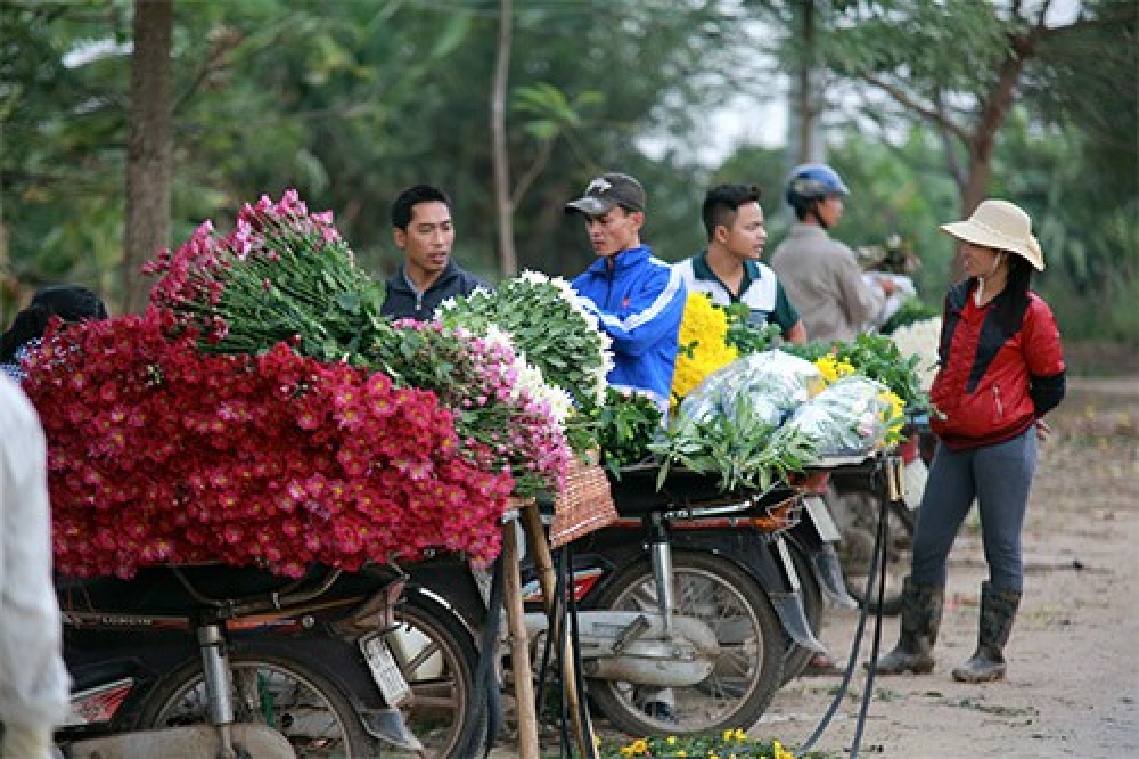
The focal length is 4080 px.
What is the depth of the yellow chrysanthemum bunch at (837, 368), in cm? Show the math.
Endpoints: (822, 379), (852, 365)
True size ≈ 13.2 cm
Size in the image = √((852 − 822)² + (379 − 365)²) = 33 px
Depth = focal length × true size ÷ size in the image = 4080 × 13.2 ÷ 33 = 1632.0 cm
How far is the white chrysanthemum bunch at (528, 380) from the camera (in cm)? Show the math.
Endpoints: (485, 330), (572, 417)
True size ≈ 37.5 cm
Size in the image = √((572 − 485)² + (417 − 330)²) = 123 px
Depth = focal length × true size ÷ size in the image = 4080 × 37.5 ÷ 123 = 1243.9 cm
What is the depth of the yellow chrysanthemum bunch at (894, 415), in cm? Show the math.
Endpoints: (891, 391), (894, 443)
True size ≈ 19.4 cm
Size in the image = √((894 − 891)² + (443 − 391)²) = 52 px
Depth = focal length × true size ÷ size in the image = 4080 × 19.4 ÷ 52 = 1522.2 cm
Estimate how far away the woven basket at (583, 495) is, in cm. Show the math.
Endpoints: (575, 454), (575, 540)
True size ≈ 27.9 cm
Size in the image = 540 − 454 = 86 px
Depth = focal length × true size ÷ size in the image = 4080 × 27.9 ÷ 86 = 1323.6 cm
